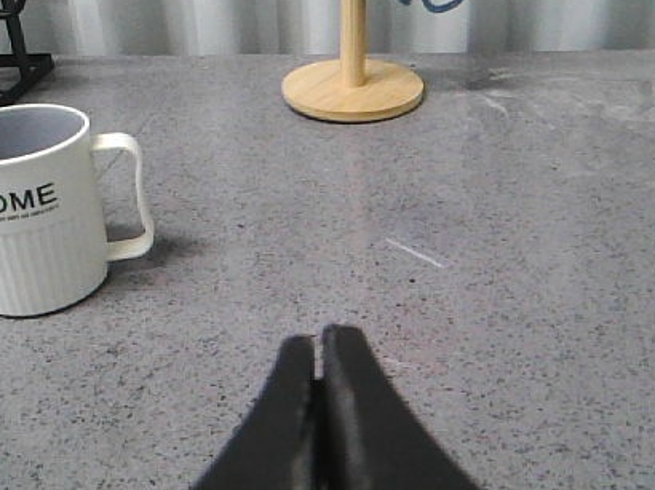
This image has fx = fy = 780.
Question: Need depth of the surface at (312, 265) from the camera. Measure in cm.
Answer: 46.8

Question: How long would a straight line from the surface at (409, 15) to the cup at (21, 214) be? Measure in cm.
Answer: 51.8

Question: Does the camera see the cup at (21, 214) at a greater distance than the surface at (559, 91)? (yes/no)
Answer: No.

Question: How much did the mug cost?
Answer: I can't tell the mug's price from the photo.

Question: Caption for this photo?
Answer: Gripper above a speckled grey countertop

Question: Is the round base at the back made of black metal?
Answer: No, the round base is light tan and looks like wood.

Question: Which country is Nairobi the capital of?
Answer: Nairobi is the capital of Kenya.

